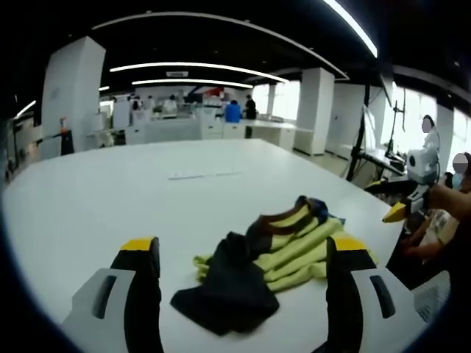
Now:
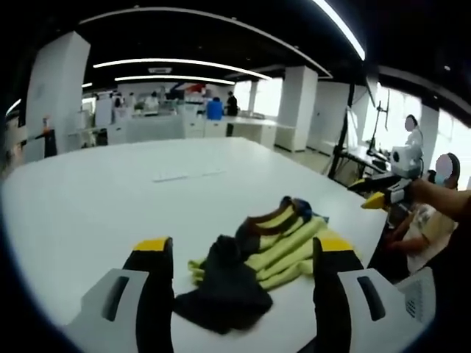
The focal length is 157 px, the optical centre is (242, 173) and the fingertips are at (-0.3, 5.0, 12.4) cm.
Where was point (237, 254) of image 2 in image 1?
[246, 252]
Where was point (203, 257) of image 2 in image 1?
[210, 253]
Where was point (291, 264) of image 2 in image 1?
[302, 266]
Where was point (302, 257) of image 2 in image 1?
[314, 259]
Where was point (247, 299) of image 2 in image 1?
[253, 301]
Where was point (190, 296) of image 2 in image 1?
[193, 293]
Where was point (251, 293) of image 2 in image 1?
[257, 295]
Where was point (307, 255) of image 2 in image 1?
[320, 257]
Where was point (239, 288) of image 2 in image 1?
[245, 288]
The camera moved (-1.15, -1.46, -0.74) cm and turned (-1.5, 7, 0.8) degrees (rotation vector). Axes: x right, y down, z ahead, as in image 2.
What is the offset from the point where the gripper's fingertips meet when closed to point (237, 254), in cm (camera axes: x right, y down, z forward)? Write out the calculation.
Same point in image 1: (246, 252)
Lens distortion: small
With the camera's turn undone = (246, 252) rotated by (1.5, -7, -0.8) degrees = (228, 247)
Shift in x = 228 - 237 = -9 px, too small to triangulate
Depth ~ 24.3 cm
Right of the camera ~ -0.8 cm
Down from the camera ~ 13.8 cm
From the fingertips = (right, down, depth) - fingertips = (-0.8, 13.8, 24.3) - (-0.3, 5.0, 12.4) = (-0.5, 8.8, 11.9) cm
Between the fingers? no
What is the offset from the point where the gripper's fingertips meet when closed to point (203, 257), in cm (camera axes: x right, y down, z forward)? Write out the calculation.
Same point in image 1: (210, 253)
Lens distortion: too large to triangulate
Depth ~ 25.5 cm
Right of the camera ~ -7.2 cm
Down from the camera ~ 15.7 cm
From the fingertips = (right, down, depth) - fingertips = (-7.2, 15.7, 25.5) - (-0.3, 5.0, 12.4) = (-6.9, 10.7, 13.1) cm
Between the fingers? no
